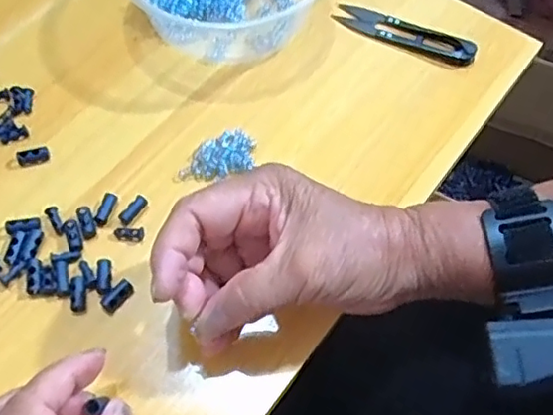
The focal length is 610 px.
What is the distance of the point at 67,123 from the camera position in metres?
0.39

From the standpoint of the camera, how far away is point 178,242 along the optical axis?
278 millimetres

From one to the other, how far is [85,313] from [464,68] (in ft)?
0.97

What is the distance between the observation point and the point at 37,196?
36.1 cm

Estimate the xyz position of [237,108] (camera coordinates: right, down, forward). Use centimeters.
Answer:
(-2.6, -6.6, 40.7)

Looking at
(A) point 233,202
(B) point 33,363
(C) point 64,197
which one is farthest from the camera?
(C) point 64,197

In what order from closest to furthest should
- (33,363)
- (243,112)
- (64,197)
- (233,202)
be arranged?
1. (233,202)
2. (33,363)
3. (64,197)
4. (243,112)

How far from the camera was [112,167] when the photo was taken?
37.4 centimetres

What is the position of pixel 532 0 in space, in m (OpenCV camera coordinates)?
(0.497, -0.401, 1.179)

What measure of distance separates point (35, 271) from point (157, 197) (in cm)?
7.9

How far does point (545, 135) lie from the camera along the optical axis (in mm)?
859

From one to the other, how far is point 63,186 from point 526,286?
262mm

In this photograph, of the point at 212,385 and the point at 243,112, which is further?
the point at 243,112

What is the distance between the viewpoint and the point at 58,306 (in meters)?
0.33

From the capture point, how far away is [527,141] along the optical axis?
0.88 metres

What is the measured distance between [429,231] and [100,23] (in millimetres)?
285

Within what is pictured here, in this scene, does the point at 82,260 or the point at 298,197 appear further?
the point at 82,260

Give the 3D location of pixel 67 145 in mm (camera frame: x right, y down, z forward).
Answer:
(-130, -39, 382)

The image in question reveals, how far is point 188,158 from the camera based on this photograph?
1.246 feet

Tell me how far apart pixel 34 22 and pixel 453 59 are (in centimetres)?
29.4

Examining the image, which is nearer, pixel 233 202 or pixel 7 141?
pixel 233 202

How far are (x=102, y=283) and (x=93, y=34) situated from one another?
191 millimetres

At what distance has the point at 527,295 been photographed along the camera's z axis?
285 millimetres
